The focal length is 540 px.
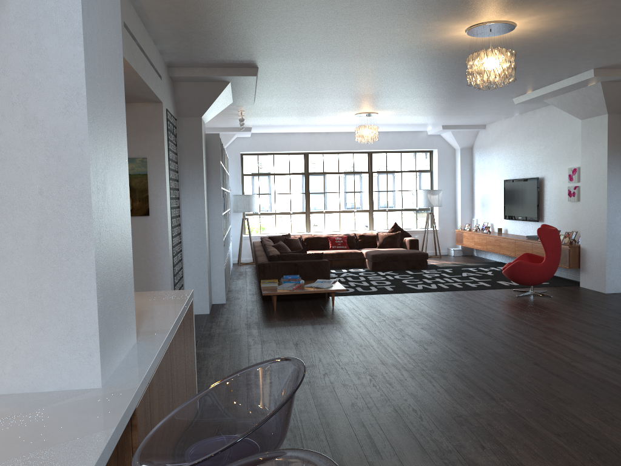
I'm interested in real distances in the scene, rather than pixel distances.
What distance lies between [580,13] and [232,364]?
4298mm

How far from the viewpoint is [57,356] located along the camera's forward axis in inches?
70.9

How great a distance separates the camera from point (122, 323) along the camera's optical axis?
2.17 meters

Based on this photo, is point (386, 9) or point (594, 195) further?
point (594, 195)

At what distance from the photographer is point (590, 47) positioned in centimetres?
568

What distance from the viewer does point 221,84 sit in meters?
6.51

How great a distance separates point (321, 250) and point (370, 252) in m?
1.11

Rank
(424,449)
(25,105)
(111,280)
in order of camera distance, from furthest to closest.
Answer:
(424,449)
(111,280)
(25,105)

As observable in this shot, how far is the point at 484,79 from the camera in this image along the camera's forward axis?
4916mm

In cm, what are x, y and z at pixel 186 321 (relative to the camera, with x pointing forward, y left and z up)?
(331, 76, -55)

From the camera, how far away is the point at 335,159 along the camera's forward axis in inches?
513

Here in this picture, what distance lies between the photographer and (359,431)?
3.40 m

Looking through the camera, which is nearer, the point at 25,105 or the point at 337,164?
the point at 25,105

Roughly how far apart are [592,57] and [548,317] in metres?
3.03

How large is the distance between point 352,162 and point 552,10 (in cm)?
866

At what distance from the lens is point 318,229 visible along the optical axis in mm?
13084

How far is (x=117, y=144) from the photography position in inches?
86.1

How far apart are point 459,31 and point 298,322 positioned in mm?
3608

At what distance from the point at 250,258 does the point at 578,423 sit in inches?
380

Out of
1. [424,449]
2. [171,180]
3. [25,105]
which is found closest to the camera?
[25,105]

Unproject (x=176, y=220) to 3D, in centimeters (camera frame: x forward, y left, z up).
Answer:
(630, 157, 15)

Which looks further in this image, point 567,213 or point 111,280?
point 567,213

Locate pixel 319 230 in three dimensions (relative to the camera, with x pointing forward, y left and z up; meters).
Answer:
(13.09, -0.21, 0.05)
